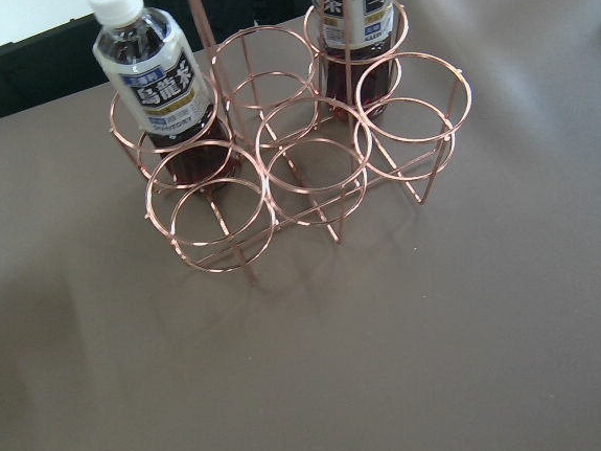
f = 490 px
> Which sits further from the lens, the spot at (x=6, y=381) or the spot at (x=228, y=93)?
The spot at (x=228, y=93).
> Estimate the distance from the camera to the spot at (x=37, y=433). [metres] Round it.
0.40 metres.
> The spot at (x=251, y=333) — depth? [metres] Round it.
0.42 metres.
> How far into the scene is the spot at (x=544, y=171), counting from the camera? [metres] Round it.
0.47 metres.
